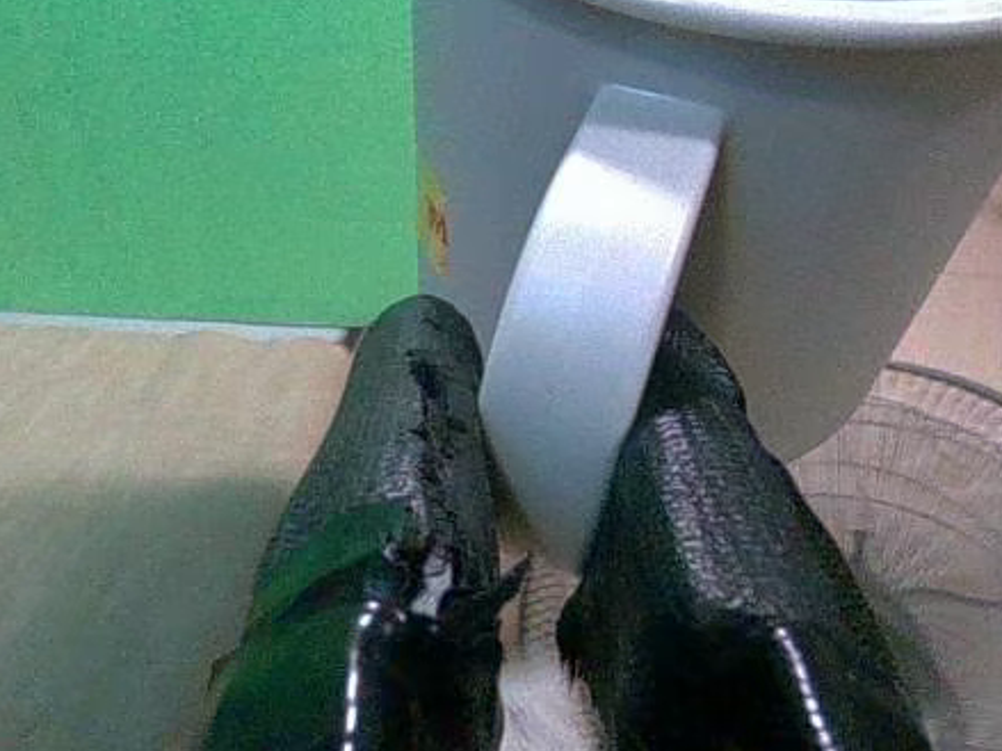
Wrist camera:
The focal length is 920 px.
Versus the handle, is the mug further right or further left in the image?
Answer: right
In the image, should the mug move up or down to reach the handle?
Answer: down
